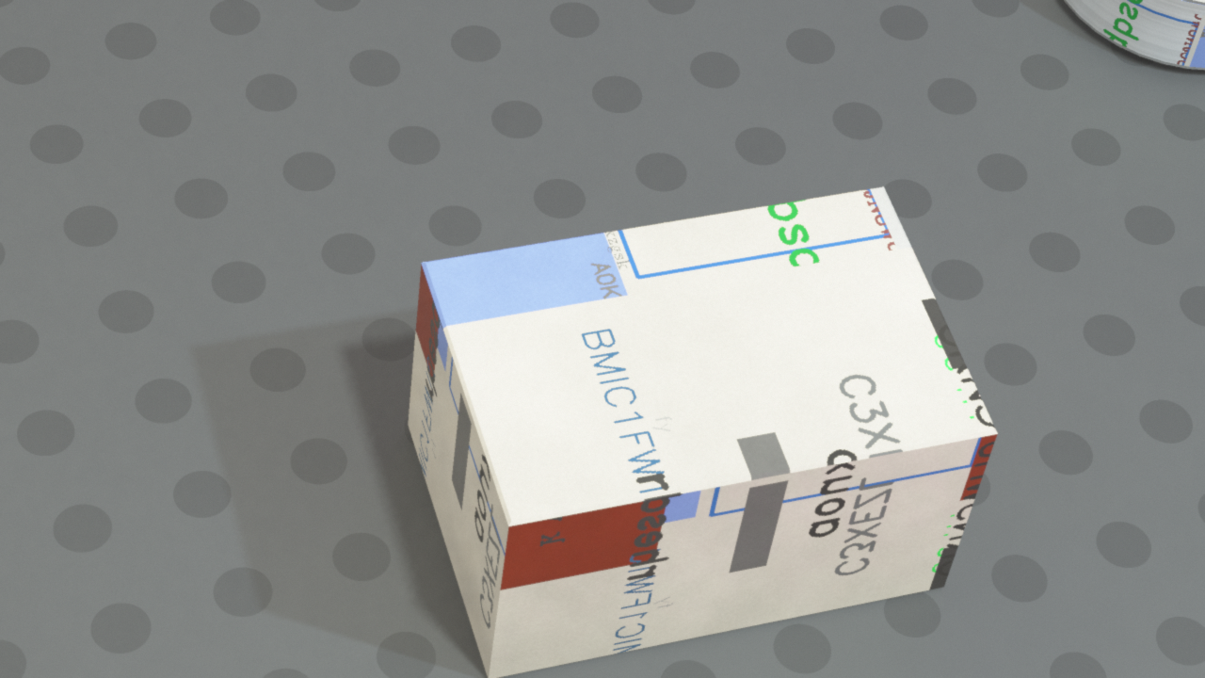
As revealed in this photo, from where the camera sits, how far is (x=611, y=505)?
66.4 centimetres

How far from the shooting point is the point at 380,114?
32.35 inches

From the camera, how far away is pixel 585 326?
69.5 centimetres

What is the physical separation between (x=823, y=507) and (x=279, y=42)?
239 mm

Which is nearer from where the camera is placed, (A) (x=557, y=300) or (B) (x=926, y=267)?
(A) (x=557, y=300)

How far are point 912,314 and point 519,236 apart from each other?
136mm

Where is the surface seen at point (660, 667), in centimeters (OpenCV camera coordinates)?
(1.4, 8.1, 71.8)

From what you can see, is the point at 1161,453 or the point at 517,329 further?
the point at 1161,453

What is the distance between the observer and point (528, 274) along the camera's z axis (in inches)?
27.69

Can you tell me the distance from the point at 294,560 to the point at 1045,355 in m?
0.21

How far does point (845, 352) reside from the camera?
0.70m

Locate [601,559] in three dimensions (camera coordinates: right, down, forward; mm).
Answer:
(0, 52, 681)

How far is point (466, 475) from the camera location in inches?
27.31

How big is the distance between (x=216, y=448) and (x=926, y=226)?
211 millimetres

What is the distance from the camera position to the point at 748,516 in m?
0.69

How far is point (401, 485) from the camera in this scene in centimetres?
74.4

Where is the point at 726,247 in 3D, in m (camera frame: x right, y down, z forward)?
(0.030, -0.023, 0.715)

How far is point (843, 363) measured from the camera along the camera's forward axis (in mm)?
696

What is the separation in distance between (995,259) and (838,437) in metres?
0.15

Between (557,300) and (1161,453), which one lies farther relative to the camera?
(1161,453)

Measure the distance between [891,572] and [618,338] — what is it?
0.10m
